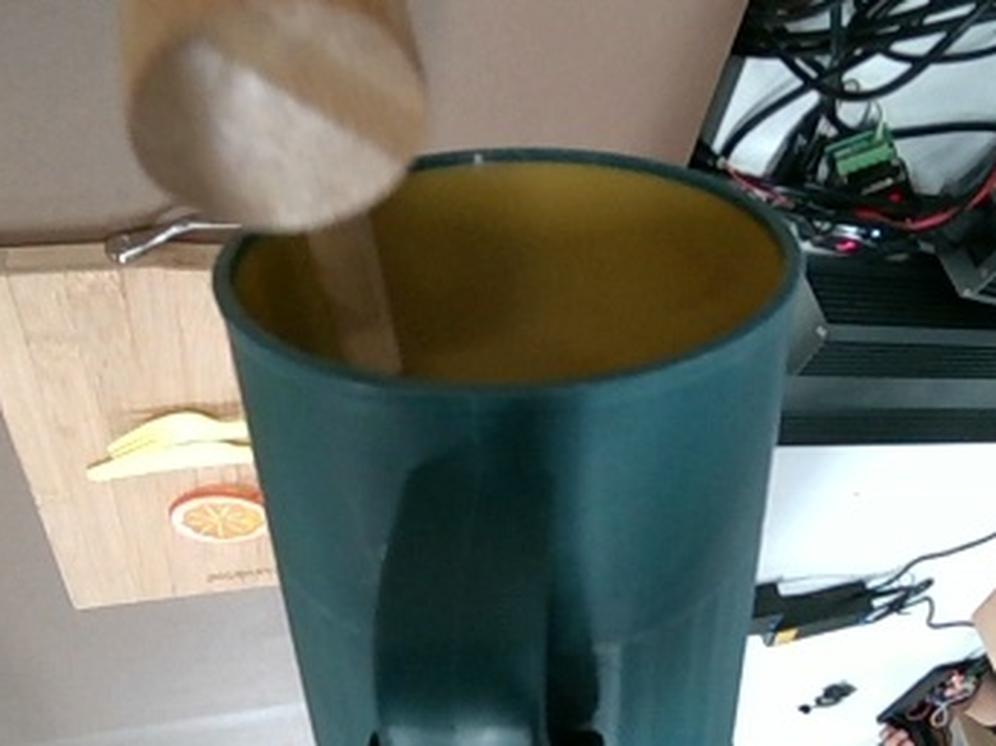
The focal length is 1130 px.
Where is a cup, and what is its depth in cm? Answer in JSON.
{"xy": [516, 523], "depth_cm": 12.6}
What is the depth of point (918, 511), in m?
1.00
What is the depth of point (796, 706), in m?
1.44
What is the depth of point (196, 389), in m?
0.57
